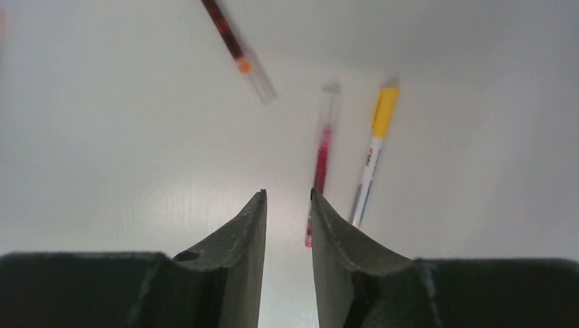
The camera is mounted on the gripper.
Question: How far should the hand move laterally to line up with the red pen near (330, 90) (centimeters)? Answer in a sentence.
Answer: To be in line with the red pen near (330, 90), the fingertips should slide 3.4 centimetres right.

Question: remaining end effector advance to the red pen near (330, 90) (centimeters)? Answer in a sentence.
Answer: The remaining forward travel before the fingers are even with the red pen near (330, 90) is 11.8 centimetres.

